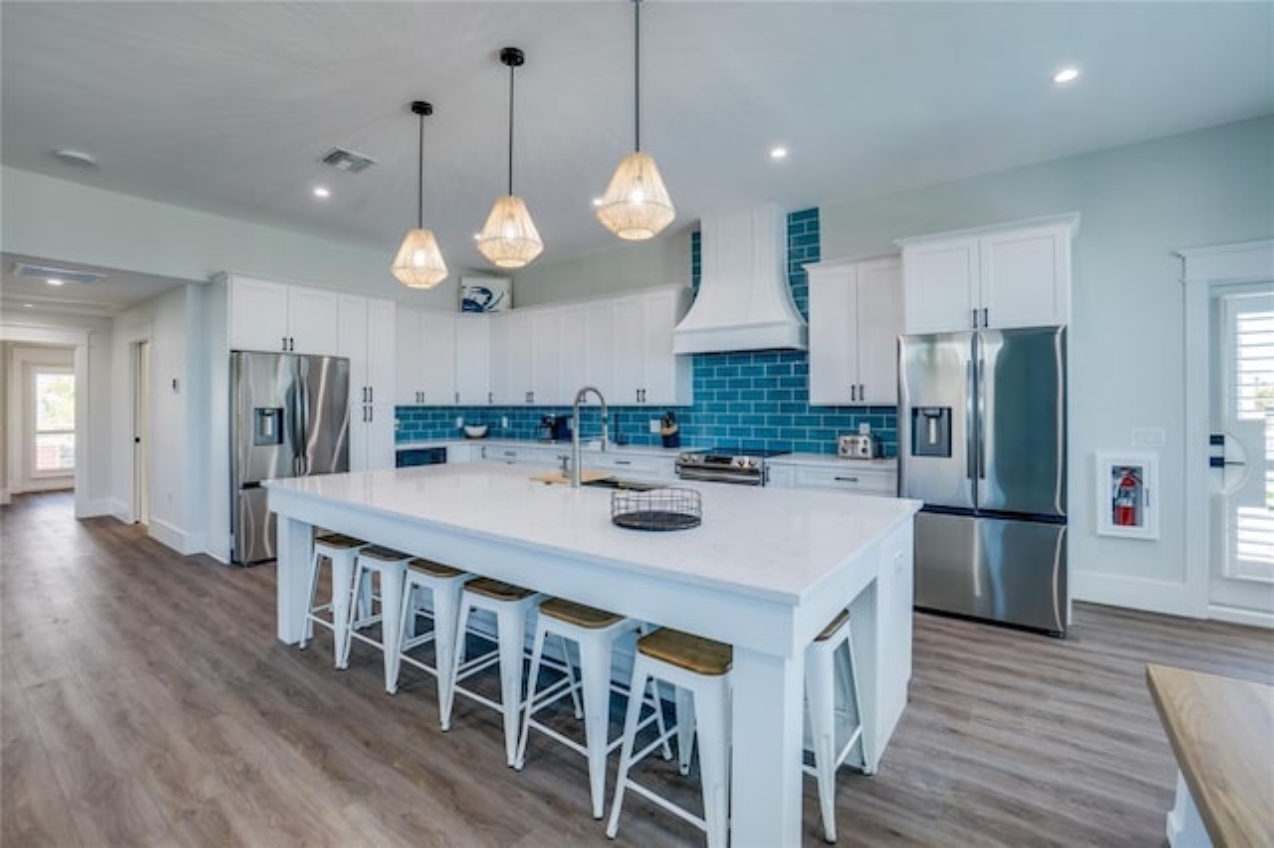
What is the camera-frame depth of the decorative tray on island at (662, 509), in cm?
207.8
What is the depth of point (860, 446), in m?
4.332
